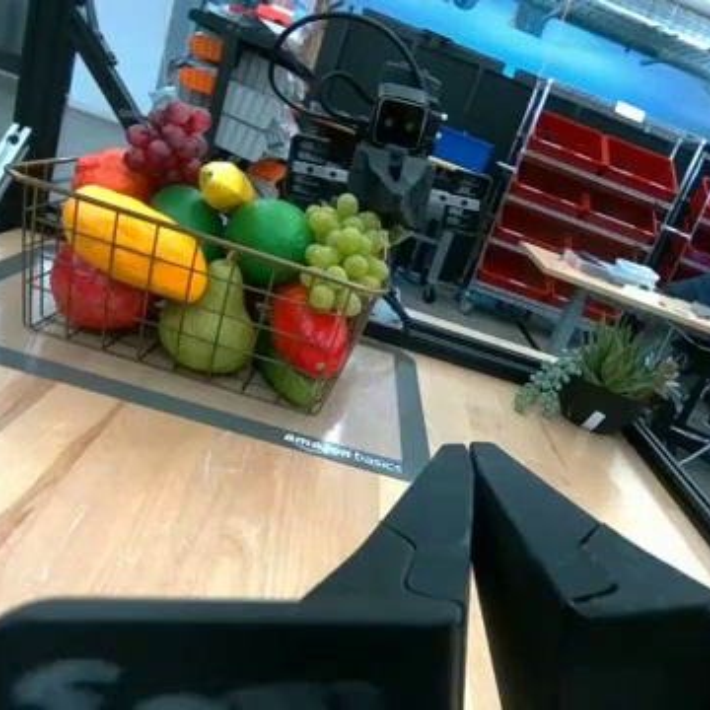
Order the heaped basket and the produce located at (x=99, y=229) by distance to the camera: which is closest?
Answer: the produce
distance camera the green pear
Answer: 490 mm
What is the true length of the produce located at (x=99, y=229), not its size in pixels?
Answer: 113 mm
